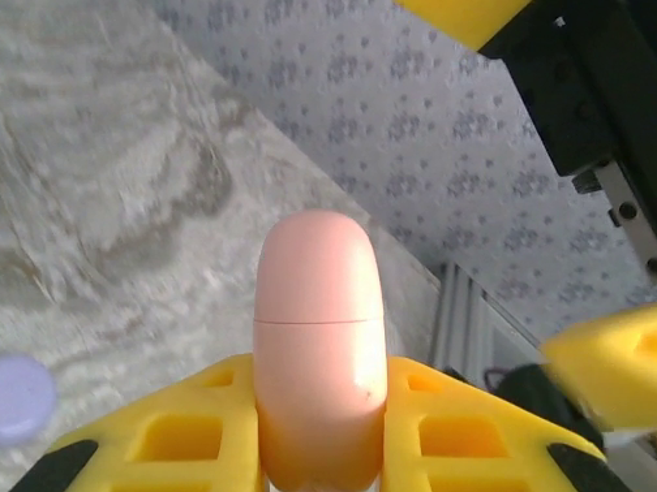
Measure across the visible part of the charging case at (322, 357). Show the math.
Real size ~ 1.9 cm
Edges: (253, 357), (386, 357)
Size in the image = 386 - 253 = 133 px
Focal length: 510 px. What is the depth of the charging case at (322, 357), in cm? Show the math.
Distance from the camera = focal length * real size / size in the image = 510 * 1.9 / 133 = 7.3 cm
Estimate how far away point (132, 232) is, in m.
0.423
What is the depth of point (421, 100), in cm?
67.8
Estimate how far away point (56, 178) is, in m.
0.407
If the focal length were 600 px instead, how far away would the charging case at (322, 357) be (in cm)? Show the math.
Distance from the camera = focal length * real size / size in the image = 600 * 1.9 / 133 = 8.6 cm
